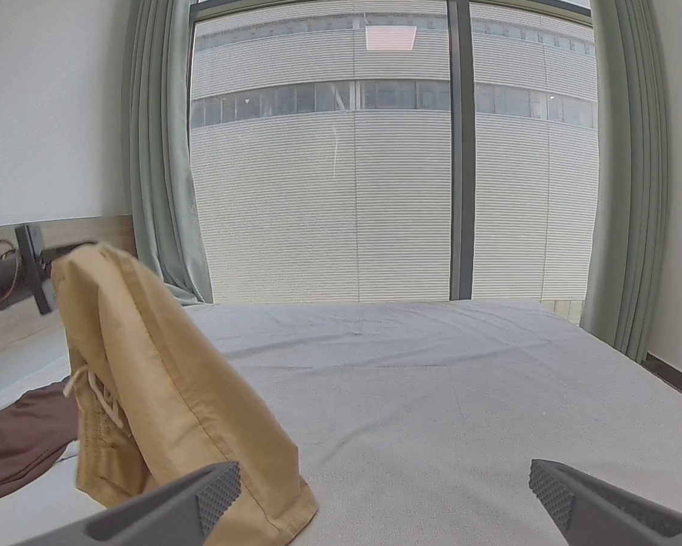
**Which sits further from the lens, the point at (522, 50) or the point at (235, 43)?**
The point at (235, 43).

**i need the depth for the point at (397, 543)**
0.30 m.

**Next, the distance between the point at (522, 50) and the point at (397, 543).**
1.92 m.

